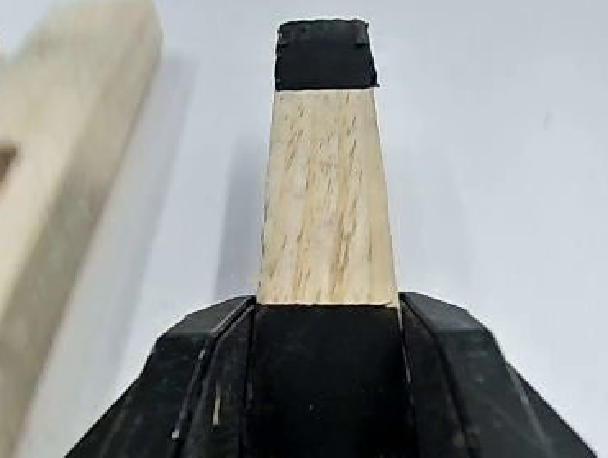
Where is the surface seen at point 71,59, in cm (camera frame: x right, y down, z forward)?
(-7.2, -5.1, 16.5)

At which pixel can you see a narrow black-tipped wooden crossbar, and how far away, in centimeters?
(326, 191), 11.4 centimeters

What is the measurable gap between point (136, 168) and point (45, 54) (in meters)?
0.043

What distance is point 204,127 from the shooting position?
186 millimetres

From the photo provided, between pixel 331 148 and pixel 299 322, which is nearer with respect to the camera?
pixel 299 322

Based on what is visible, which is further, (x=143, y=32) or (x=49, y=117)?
(x=143, y=32)

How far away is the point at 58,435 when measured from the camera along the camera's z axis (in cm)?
10.5

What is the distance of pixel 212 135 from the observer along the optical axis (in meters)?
0.183

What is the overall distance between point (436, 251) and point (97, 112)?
0.105 m

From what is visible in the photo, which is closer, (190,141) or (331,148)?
(331,148)

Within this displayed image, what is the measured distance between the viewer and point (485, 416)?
59mm

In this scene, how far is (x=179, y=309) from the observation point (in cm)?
12.8

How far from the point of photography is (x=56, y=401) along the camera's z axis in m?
0.111

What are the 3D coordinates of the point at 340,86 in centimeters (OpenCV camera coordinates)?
(1.0, -3.8, 13.8)

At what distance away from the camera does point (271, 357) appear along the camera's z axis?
0.088m

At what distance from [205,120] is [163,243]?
6.2 centimetres

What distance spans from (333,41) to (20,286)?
0.104m

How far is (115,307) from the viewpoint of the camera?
0.129 metres
